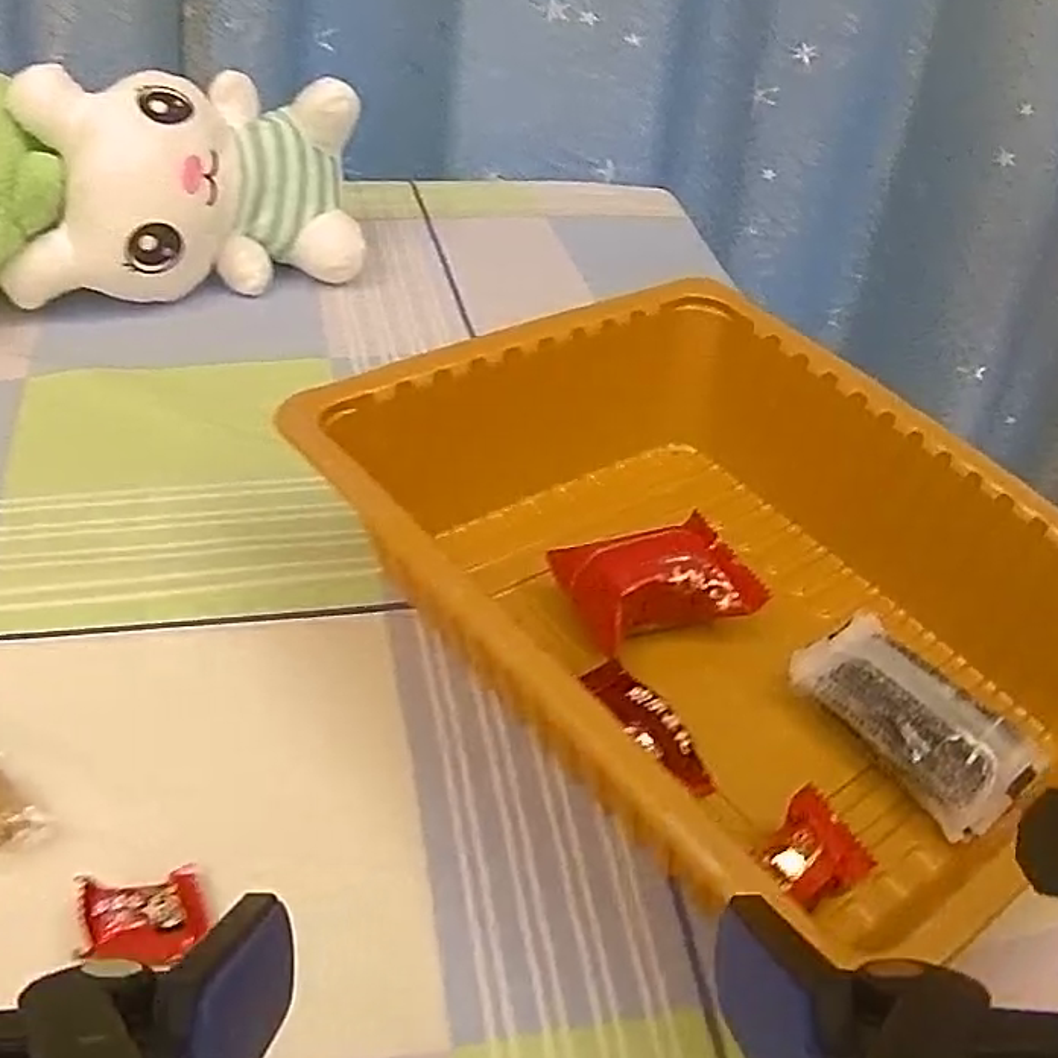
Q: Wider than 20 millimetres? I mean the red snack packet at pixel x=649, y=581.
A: Yes.
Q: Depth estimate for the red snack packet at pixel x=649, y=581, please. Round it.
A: 0.38 metres.
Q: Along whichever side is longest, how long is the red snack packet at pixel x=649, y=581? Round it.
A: 0.06 metres.
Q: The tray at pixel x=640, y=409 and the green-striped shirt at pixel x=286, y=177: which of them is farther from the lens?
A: The green-striped shirt.
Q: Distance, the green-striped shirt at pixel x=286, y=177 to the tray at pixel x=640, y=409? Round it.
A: 0.24 metres.
